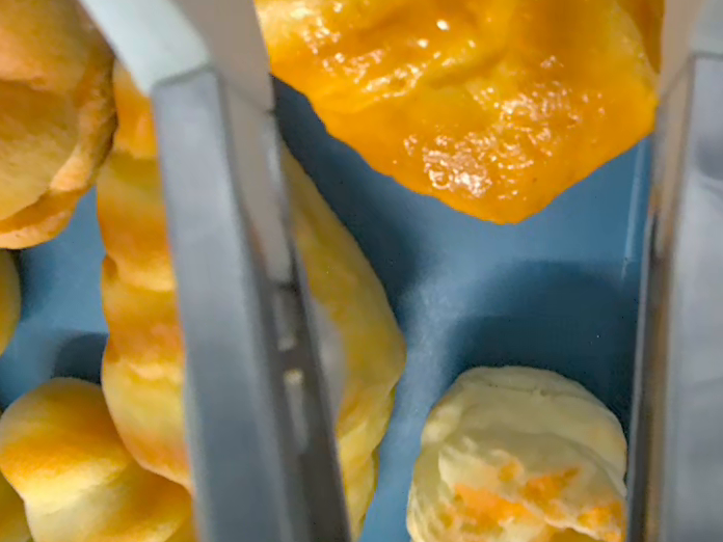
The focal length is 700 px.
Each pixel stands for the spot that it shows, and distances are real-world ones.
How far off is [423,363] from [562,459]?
0.057 metres

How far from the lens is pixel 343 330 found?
0.186 metres

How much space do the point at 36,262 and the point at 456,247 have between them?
5.15 inches

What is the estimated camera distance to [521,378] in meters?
0.205

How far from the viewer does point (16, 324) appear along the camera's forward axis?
0.244 meters

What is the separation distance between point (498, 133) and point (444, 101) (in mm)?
13

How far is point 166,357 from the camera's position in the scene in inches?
7.22

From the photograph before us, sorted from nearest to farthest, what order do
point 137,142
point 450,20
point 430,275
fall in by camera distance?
point 450,20 < point 137,142 < point 430,275

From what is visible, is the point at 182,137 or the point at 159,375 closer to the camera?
the point at 182,137

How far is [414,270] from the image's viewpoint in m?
0.208

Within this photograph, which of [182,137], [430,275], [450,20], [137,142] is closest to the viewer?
[182,137]

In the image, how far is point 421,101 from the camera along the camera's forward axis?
14.7 centimetres

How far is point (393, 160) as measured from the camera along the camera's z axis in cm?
15.9

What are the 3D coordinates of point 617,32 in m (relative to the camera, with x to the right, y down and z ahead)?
(0.049, -0.043, 0.124)

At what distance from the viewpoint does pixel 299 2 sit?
0.143 metres

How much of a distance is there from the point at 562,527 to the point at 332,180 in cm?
11.0

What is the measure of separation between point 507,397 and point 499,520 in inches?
1.14

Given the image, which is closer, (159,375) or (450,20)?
(450,20)

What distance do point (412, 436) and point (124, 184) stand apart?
0.115m

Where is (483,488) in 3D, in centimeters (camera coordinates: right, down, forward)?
(3.2, 5.0, 18.2)

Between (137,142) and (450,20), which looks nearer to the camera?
(450,20)

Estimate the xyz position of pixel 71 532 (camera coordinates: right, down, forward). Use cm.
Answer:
(-8.1, 6.9, 24.1)

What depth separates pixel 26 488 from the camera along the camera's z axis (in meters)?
0.244
